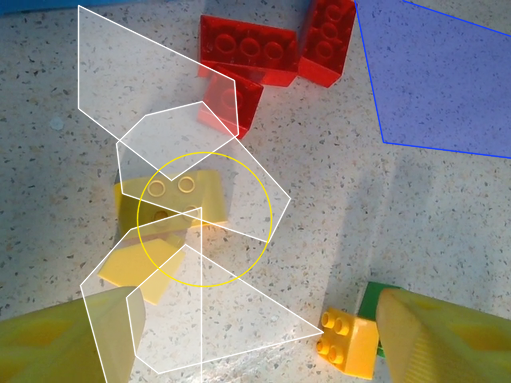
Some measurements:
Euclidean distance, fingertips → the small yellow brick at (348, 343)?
11.1 cm.
